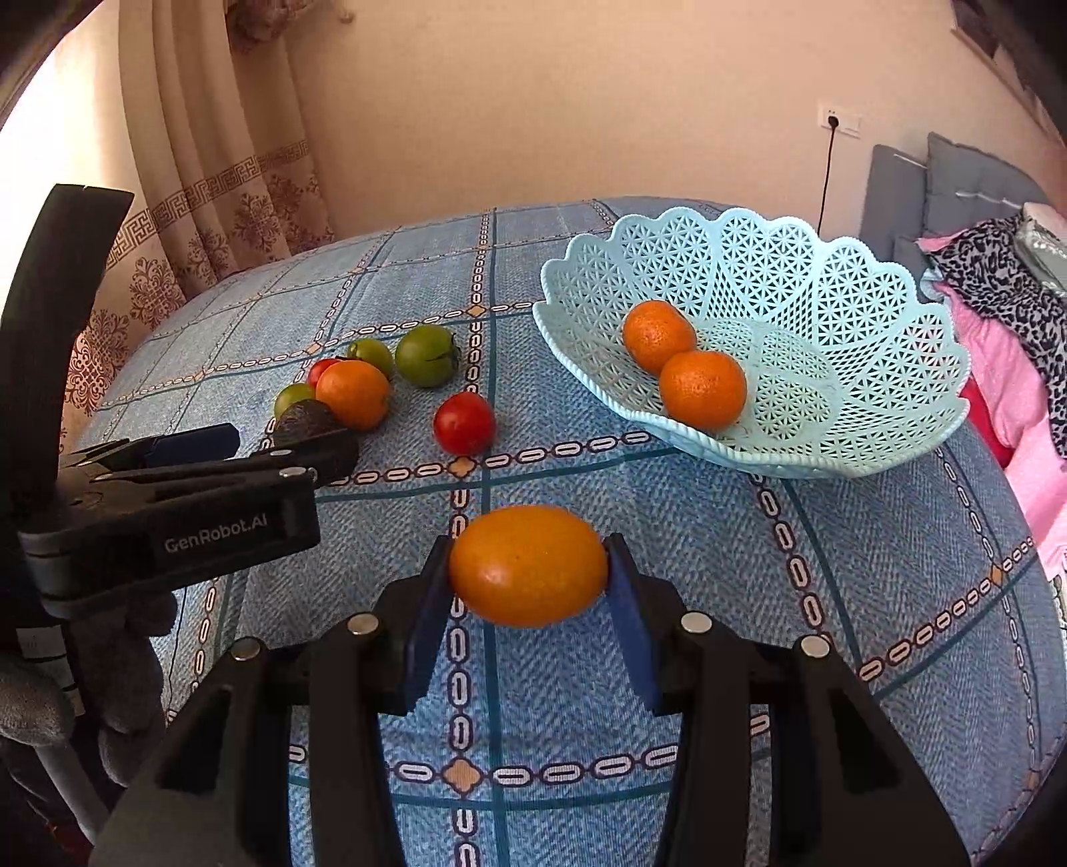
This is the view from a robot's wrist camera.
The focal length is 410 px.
In a per-half count of items, which half's total, left or right, does the light blue lattice basket at (x=857, y=371) add to?
=> Right
Suppose the oval orange fruit at (x=524, y=567) were placed in the red tomato at (x=465, y=423)'s spot. Would it appear smaller in the camera image than it does now?
=> Yes
